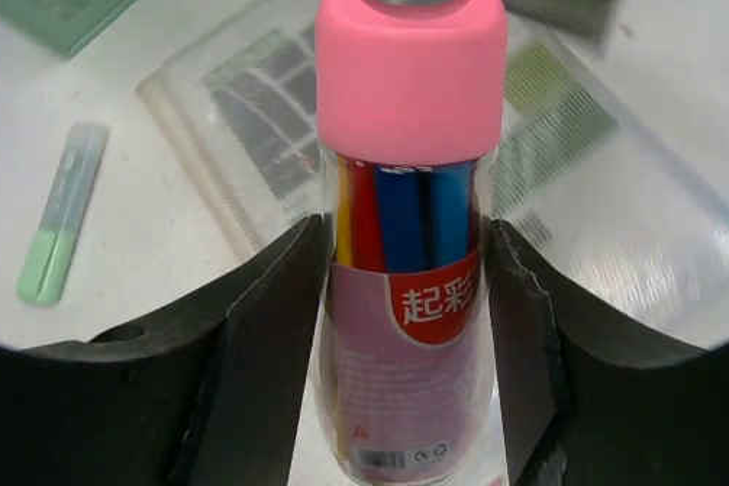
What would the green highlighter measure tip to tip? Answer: 12.0 cm
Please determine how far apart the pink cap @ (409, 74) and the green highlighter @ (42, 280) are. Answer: 35.4 cm
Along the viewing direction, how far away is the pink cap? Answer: 11.3 cm
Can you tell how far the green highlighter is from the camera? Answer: 35.6 cm
